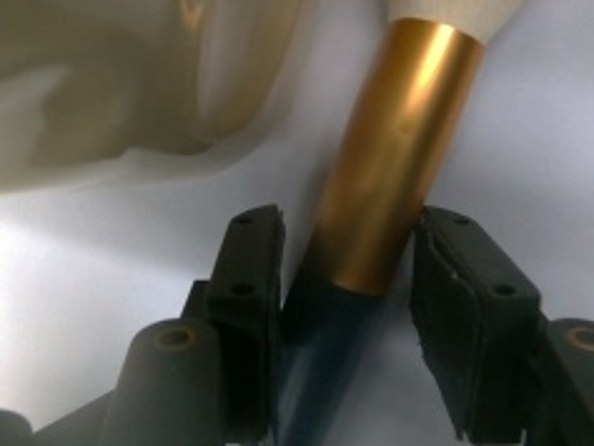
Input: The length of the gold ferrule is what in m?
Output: Roughly 0.038 m
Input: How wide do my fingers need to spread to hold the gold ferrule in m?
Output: Roughly 0.014 m
